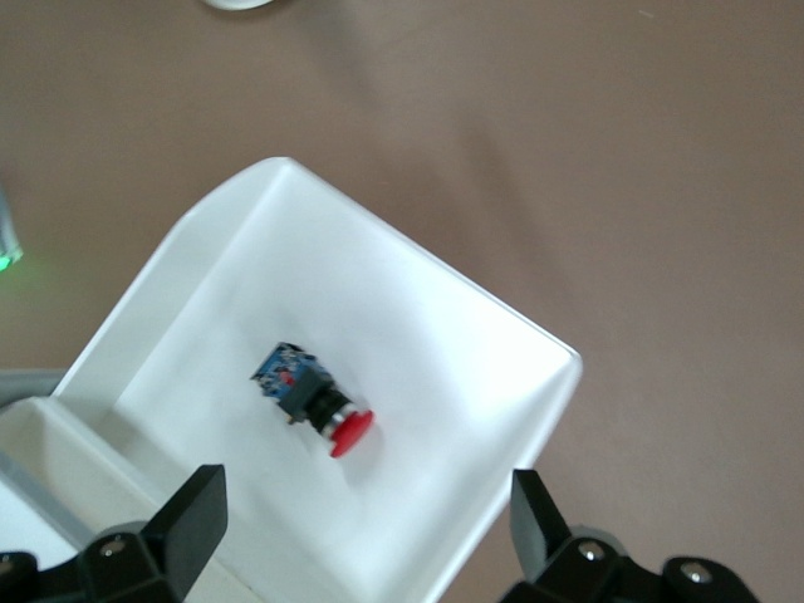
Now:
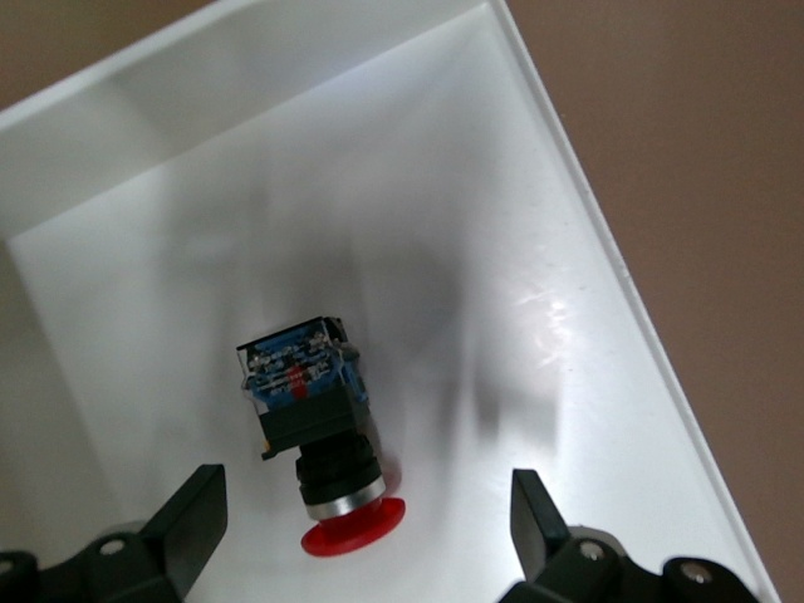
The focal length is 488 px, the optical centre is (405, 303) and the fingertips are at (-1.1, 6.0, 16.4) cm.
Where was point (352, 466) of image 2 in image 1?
[332, 399]
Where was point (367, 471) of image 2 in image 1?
[341, 399]
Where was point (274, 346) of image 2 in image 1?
[268, 368]
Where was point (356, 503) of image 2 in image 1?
[343, 415]
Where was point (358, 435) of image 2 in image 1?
[331, 390]
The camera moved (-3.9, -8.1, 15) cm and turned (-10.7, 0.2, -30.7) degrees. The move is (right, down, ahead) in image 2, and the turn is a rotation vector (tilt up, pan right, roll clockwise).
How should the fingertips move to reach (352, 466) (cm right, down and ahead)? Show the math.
In image 1: (332, 399)
Lens distortion: small
Corrected for the turn = (332, 399) rotated by (10.7, -0.2, 30.7) degrees = (316, 261)
Parallax in y = 261 − 466 = -205 px
Pixels from centre = 261 − 303 = -42 px
Depth = (focal length × move down − pixels from centre × move ahead) ÷ parallax = (488 × (-8.1) − (-42) × 15) ÷ (-205) = (-3952.8 − (-630)) ÷ (-205) = -3322.8 ÷ (-205) = 16.2 cm
Right of the camera = (x − centre x) × depth ÷ focal length = (352 − 405) × 16.2 ÷ 488 = -1.8 cm
Down from the camera = (y − centre y) × depth ÷ focal length = (466 − 303) × 16.2 ÷ 488 = 5.4 cm
From the fingertips = (right, down, depth) − fingertips = (-1.8, 5.4, 16.2) − (-1.1, 6.0, 16.4) = (-0.7, -0.6, -0.2) cm
Between the fingers? yes
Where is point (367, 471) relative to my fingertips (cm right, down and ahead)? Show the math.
In image 1: (341, 399)
Lens distortion: small
Corrected for the turn = (341, 399) rotated by (10.7, -0.2, 30.7) degrees = (324, 265)
Parallax in y = 265 − 471 = -206 px
Pixels from centre = 265 − 303 = -38 px
Depth = (focal length × move down − pixels from centre × move ahead) ÷ parallax = (488 × (-8.1) − (-38) × 15) ÷ (-206) = (-3952.8 − (-570)) ÷ (-206) = -3382.8 ÷ (-206) = 16.4 cm
Right of the camera = (x − centre x) × depth ÷ focal length = (367 − 405) × 16.4 ÷ 488 = -1.3 cm
Down from the camera = (y − centre y) × depth ÷ focal length = (471 − 303) × 16.4 ÷ 488 = 5.6 cm
From the fingertips = (right, down, depth) − fingertips = (-1.3, 5.6, 16.4) − (-1.1, 6.0, 16.4) = (-0.2, -0.4, 0.0) cm
Between the fingers? yes
